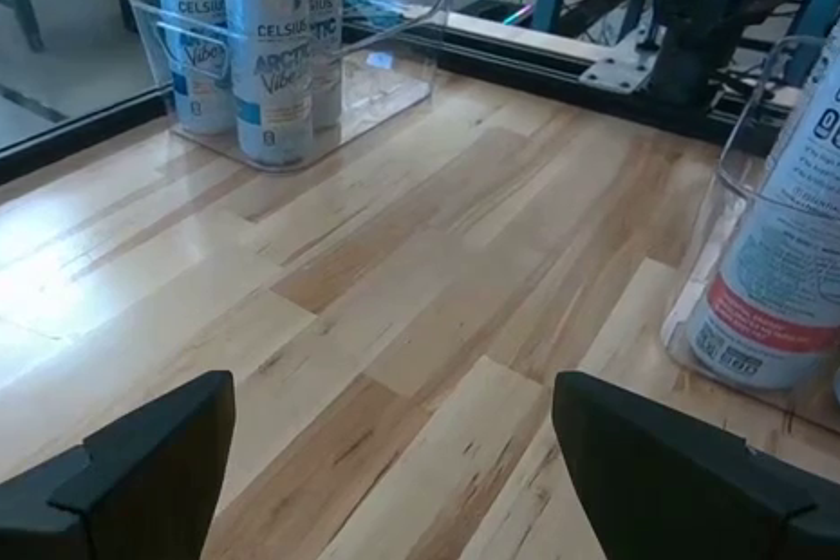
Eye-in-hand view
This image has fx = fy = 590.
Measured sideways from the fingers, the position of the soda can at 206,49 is 11.9 centimeters to the left.
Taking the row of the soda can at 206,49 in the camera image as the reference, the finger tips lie below it.
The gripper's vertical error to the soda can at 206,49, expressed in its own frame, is 8.1 centimeters up.
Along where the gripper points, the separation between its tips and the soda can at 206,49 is 37.9 centimeters.
